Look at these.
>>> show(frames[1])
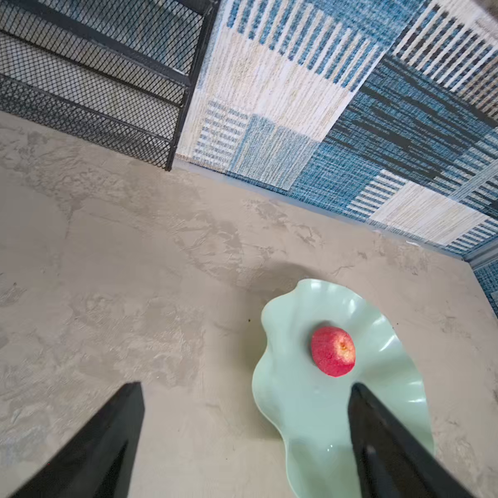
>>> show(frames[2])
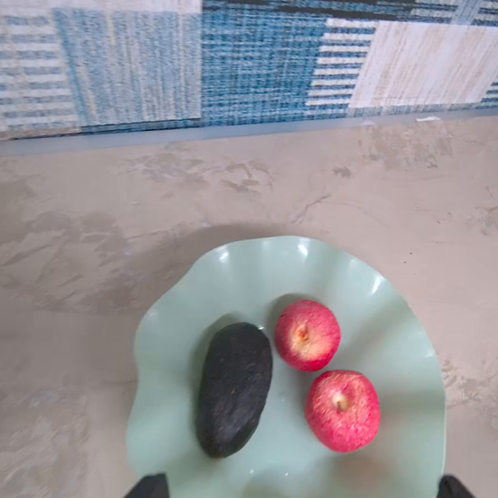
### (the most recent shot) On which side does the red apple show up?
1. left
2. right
2. right

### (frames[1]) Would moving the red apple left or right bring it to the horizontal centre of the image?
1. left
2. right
1. left

